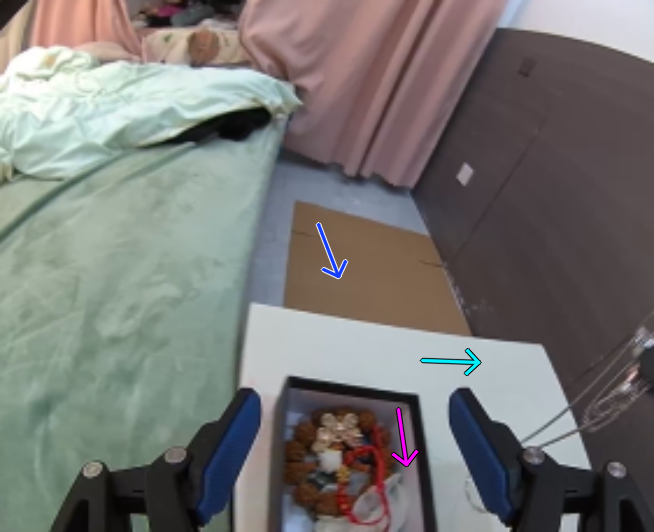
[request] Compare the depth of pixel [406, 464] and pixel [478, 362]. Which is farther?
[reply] Pixel [478, 362]
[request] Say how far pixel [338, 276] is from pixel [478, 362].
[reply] 757 millimeters
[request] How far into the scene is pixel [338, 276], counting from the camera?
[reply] 1084 millimeters
